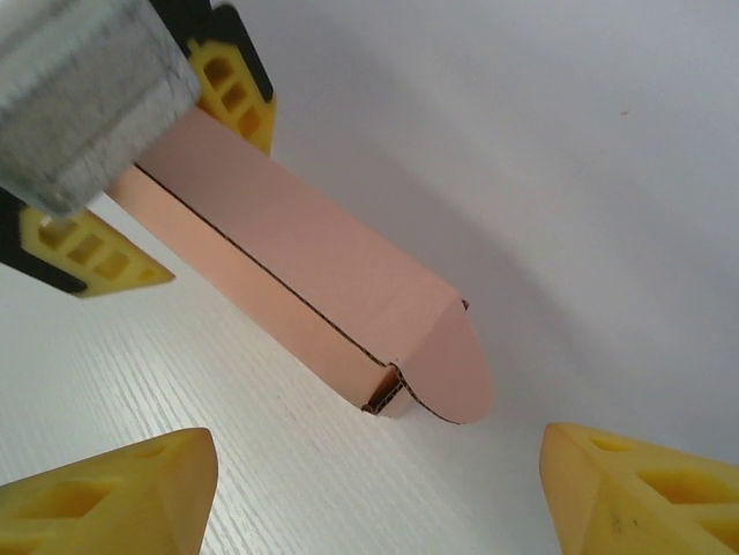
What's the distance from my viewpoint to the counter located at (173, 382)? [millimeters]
225 millimeters

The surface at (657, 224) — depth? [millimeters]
234 millimeters

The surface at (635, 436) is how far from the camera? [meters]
0.202 meters

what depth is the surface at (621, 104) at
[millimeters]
259 millimeters

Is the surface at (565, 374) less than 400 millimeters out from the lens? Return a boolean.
True

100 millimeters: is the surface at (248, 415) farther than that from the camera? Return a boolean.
True

